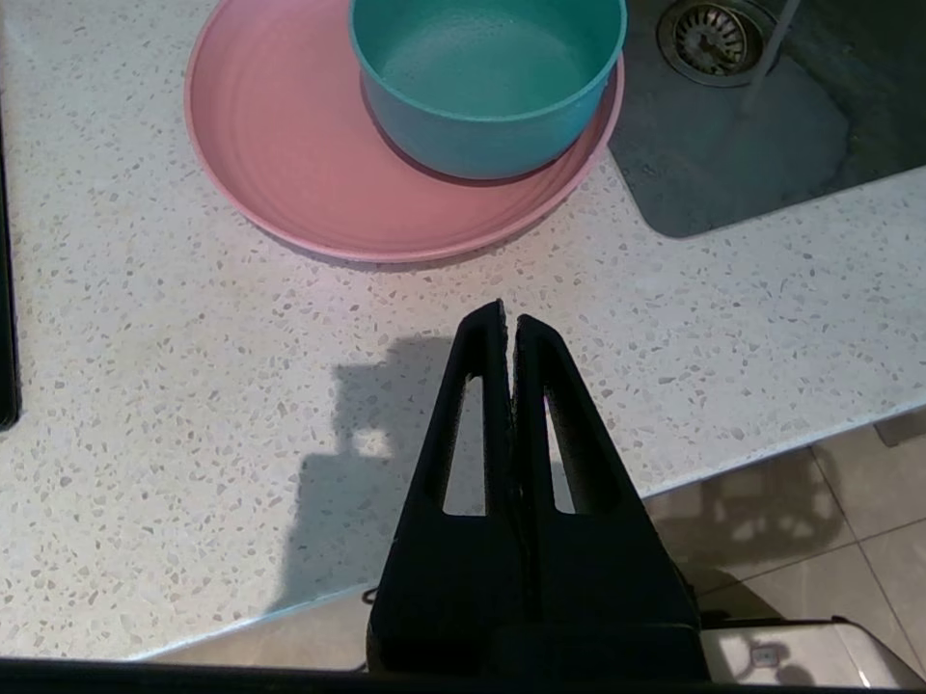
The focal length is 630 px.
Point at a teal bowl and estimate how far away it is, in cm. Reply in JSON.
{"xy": [485, 68], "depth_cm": 30.3}
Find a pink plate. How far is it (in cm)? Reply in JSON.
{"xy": [306, 167], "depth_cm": 28.8}
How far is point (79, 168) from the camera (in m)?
0.298
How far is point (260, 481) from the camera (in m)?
0.249
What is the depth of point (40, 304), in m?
0.279
